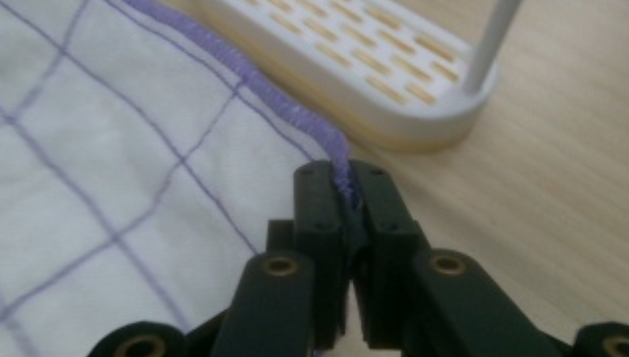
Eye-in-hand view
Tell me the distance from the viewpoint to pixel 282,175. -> Around 16.7 centimeters.
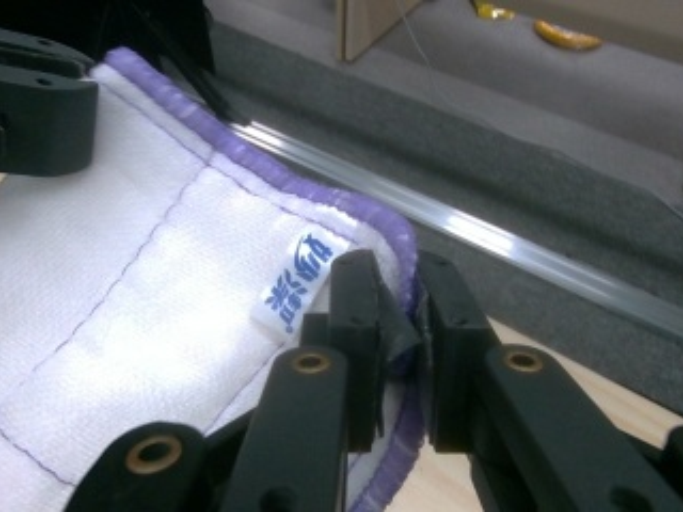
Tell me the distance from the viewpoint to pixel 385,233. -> Around 9.8 centimeters.
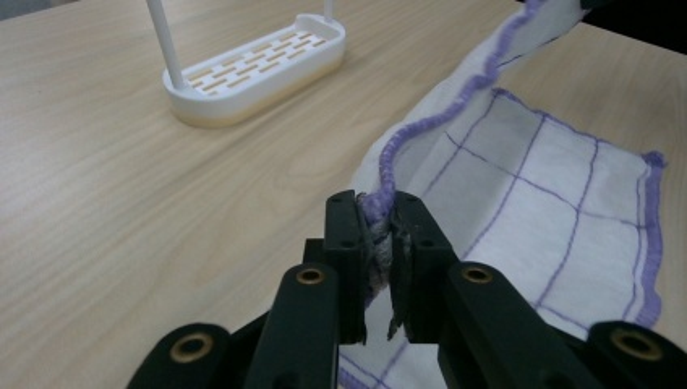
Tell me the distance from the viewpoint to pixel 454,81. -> Around 17.3 centimeters.
